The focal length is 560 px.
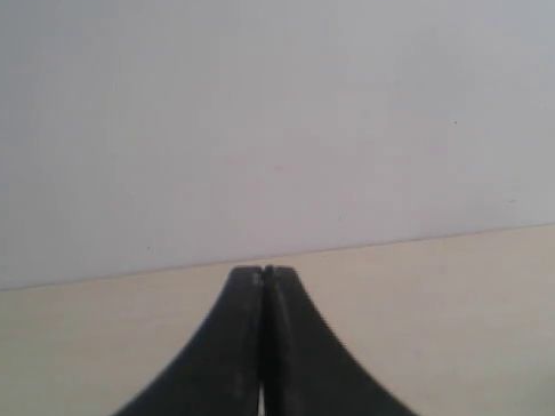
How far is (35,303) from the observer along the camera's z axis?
0.665m

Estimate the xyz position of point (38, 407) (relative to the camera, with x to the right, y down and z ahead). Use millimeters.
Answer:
(-213, 176, 517)

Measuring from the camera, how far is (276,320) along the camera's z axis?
9.4cm

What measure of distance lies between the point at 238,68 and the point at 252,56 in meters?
0.021

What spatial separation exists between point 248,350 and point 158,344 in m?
0.532

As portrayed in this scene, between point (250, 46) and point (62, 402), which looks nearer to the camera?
point (62, 402)

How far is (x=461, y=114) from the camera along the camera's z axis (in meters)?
0.693

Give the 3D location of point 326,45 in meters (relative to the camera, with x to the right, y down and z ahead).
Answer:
(0.055, -0.182, 0.619)

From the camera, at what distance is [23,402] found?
0.521m

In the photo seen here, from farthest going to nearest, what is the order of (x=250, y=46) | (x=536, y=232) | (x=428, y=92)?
(x=536, y=232) → (x=428, y=92) → (x=250, y=46)

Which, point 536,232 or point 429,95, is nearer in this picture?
point 429,95

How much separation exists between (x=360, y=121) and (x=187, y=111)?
0.678 ft

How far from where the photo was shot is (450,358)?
0.559 metres

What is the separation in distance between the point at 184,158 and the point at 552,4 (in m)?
0.462

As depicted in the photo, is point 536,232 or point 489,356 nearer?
point 489,356

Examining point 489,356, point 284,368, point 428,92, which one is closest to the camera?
point 284,368

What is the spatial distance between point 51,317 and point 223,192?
0.236 metres

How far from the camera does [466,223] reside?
2.537 ft

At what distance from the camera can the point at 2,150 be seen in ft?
1.995

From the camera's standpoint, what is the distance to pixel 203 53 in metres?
0.598

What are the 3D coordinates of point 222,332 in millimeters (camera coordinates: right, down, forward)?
(-9, 19, 89)

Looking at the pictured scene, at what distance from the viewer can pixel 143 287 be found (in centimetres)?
68.6

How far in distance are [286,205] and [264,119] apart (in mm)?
119
